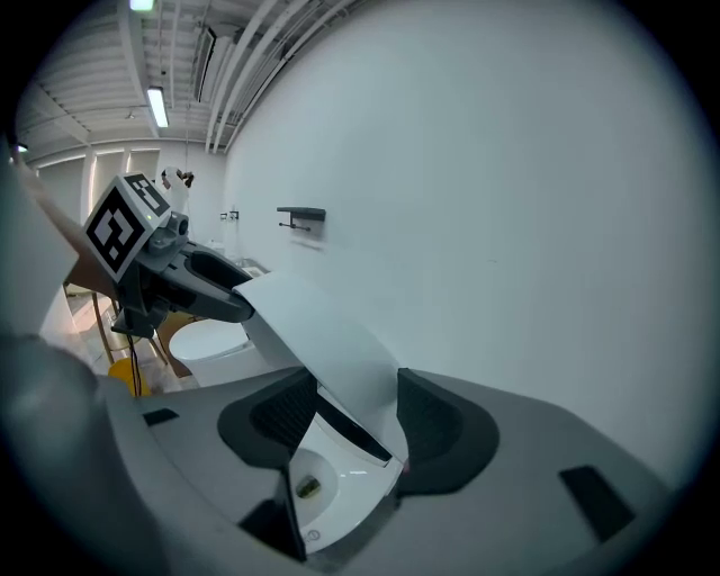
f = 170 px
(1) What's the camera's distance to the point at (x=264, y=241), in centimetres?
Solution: 118.1 cm
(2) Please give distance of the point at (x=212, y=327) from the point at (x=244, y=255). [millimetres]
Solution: 1155 mm
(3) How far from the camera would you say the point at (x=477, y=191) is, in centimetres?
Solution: 32.0 cm
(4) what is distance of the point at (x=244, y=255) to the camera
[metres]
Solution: 1.683 m
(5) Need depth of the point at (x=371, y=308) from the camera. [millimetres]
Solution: 584 mm
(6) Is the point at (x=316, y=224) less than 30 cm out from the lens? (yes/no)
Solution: no
